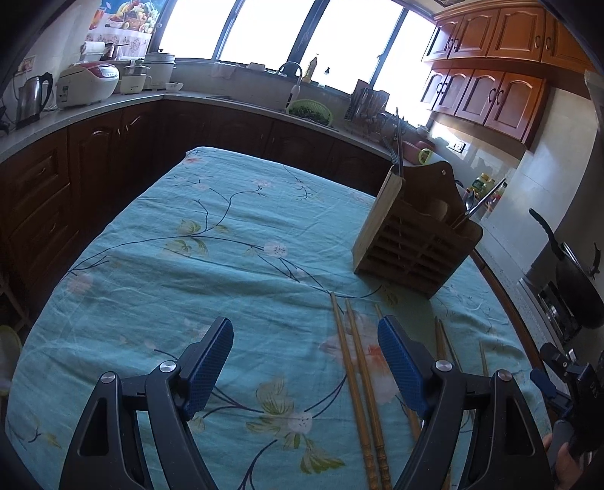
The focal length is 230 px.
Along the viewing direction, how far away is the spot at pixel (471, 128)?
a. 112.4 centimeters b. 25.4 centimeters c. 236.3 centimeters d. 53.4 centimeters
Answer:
a.
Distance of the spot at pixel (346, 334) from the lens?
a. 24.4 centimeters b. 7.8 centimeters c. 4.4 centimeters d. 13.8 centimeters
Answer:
a.
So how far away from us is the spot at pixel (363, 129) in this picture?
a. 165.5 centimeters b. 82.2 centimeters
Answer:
a.
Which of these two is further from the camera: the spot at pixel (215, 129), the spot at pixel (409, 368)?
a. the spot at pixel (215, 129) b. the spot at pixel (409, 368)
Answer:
a.
